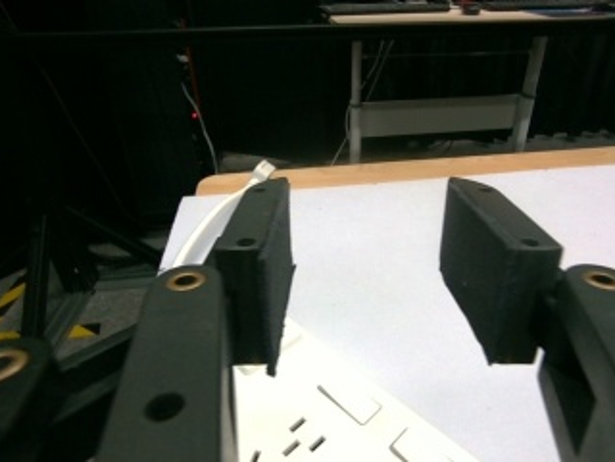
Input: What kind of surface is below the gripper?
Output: It is a white tabletop with a light wooden edge.
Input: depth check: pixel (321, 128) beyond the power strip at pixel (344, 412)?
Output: yes
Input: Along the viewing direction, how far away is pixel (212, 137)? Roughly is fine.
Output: 2.0 m
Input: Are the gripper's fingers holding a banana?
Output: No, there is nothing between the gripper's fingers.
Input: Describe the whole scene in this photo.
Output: Two black gripper fingers reach over a table with a white top and a light wooden edge. A white power strip with sockets and switches lies beneath them, and a white cable sticks out over the table's edge on the left. The background is dark, with another table's metal legs visible.
